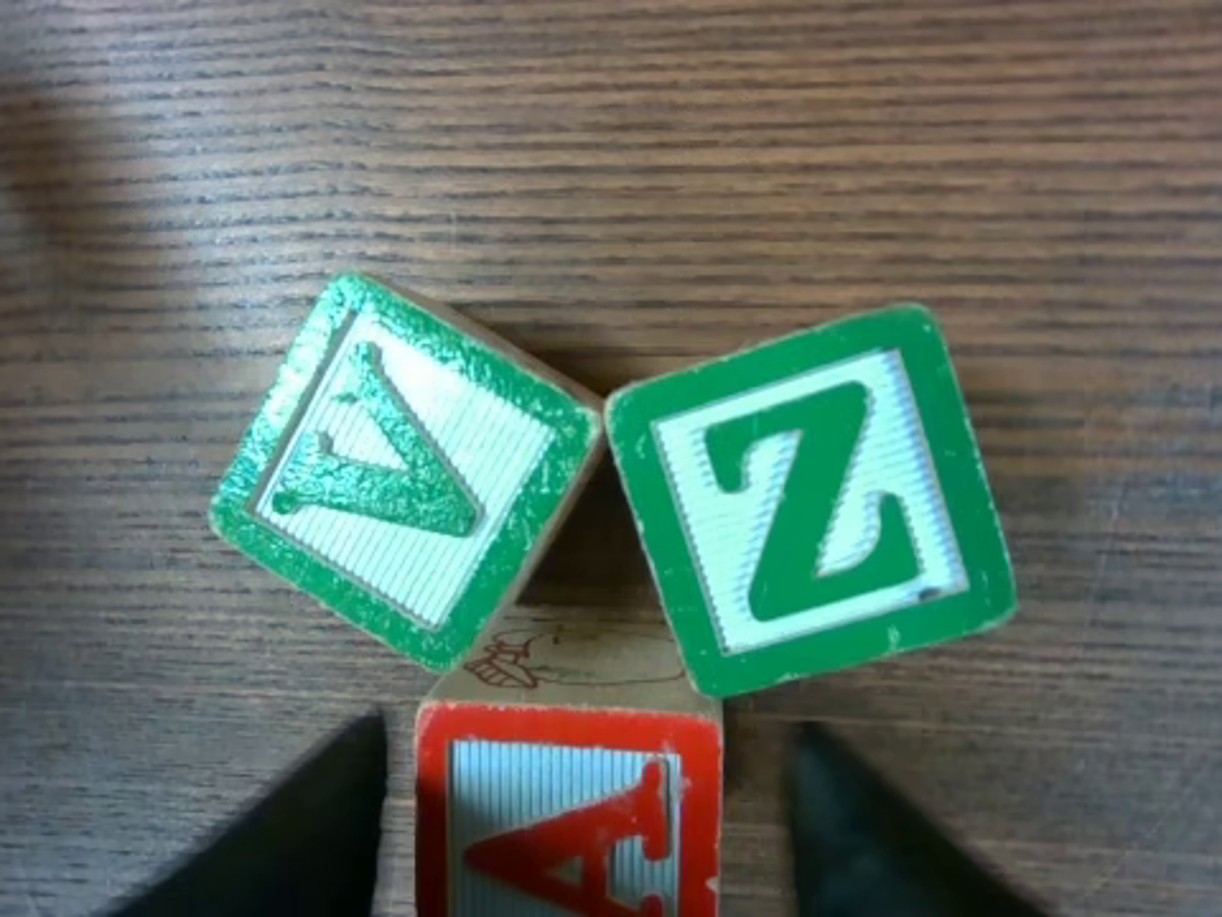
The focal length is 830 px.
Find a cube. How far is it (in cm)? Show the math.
Position in the image: (795, 454)
Edges: (646, 554), (978, 454)
Size in the image = sqrt((978 - 646)**2 + (554 - 454)**2) = 347 px
True size ~ 3.1 cm
Distance = focal length * true size / size in the image = 830 * 3.1 / 347 = 7.4 cm
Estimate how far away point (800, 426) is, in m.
0.07
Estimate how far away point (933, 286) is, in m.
0.10
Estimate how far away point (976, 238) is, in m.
0.10
